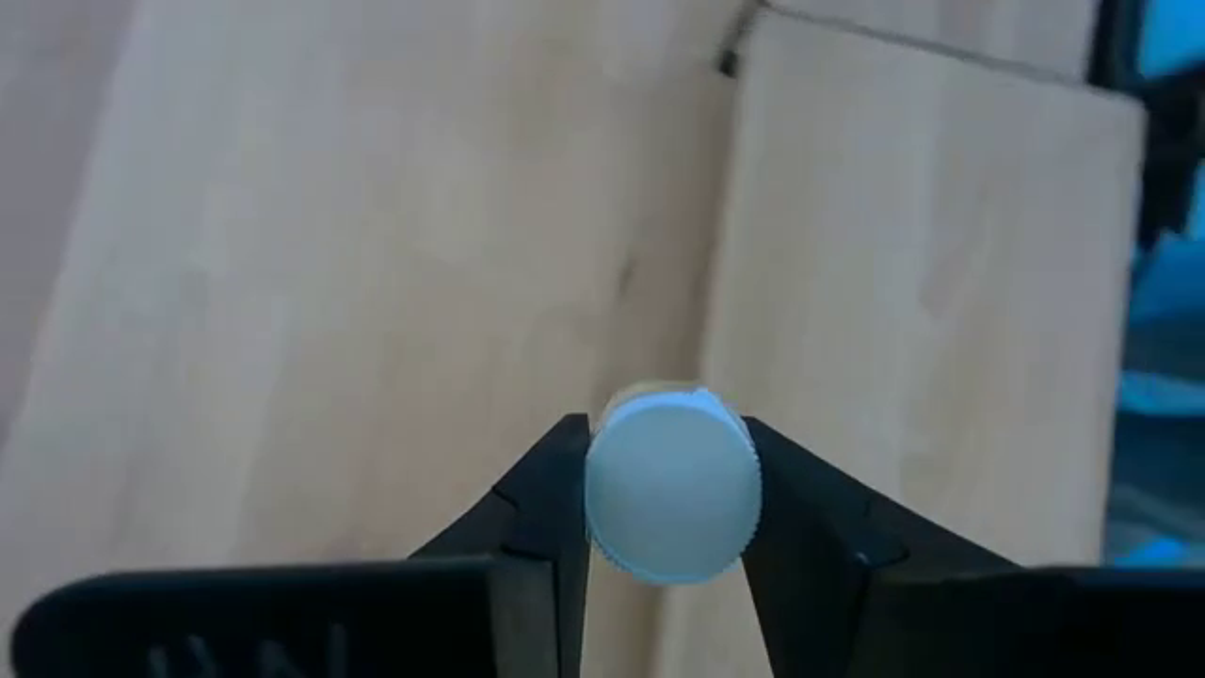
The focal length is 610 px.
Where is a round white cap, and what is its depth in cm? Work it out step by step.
Location: (671, 458)
Opposite edges: (673, 392), (673, 582)
Span in pixels = 582 − 392 = 190 px
Real span ≈ 2.7 cm
Distance = focal length × real span ÷ span in pixels = 610 × 2.7 ÷ 190 = 8.7 cm
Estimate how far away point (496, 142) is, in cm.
28.8
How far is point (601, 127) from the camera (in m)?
0.297
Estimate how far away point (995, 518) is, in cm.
26.8
